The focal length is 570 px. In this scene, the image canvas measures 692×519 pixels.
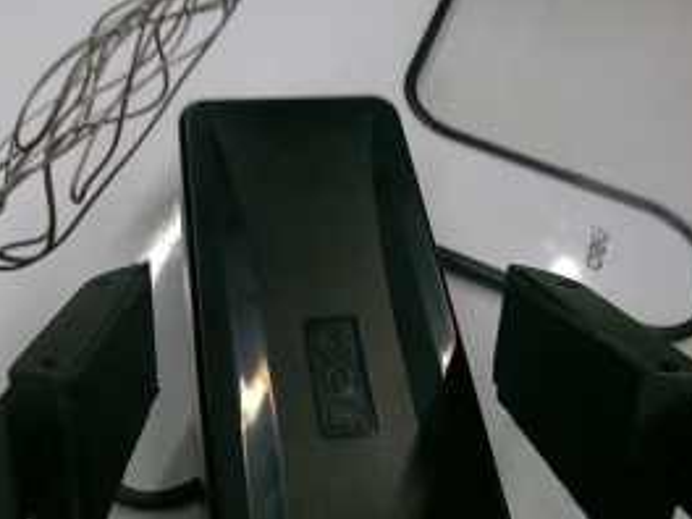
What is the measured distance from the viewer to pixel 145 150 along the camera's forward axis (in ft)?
0.50

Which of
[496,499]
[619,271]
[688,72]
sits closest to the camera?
[496,499]

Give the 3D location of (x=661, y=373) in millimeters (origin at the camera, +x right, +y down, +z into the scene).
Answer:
(35, 13, 68)

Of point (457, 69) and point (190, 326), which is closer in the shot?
point (190, 326)

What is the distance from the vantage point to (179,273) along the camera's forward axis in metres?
0.14

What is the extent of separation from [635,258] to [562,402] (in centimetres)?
8.7

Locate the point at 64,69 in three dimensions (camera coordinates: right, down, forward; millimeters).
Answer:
(-85, -58, 163)

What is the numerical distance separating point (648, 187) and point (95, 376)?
0.527ft

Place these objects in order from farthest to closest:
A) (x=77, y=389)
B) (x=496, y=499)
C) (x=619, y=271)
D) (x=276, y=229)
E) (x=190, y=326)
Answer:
1. (x=619, y=271)
2. (x=190, y=326)
3. (x=276, y=229)
4. (x=496, y=499)
5. (x=77, y=389)

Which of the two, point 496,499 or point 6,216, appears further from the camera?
point 6,216

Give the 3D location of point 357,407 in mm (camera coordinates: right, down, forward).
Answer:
(2, 25, 98)

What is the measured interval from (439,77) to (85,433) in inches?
6.08

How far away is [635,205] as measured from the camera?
16.4 cm

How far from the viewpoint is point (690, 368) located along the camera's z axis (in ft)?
0.23

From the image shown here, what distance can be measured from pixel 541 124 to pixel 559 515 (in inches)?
4.36

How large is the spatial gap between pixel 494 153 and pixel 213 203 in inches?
3.52

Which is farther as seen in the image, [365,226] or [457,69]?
[457,69]

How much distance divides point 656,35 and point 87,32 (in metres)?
0.19

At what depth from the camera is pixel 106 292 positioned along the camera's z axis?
8.4 cm

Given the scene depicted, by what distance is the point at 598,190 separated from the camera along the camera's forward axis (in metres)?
0.17

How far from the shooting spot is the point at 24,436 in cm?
6.3

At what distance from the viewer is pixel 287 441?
0.09 meters

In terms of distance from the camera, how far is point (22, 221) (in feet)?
0.45
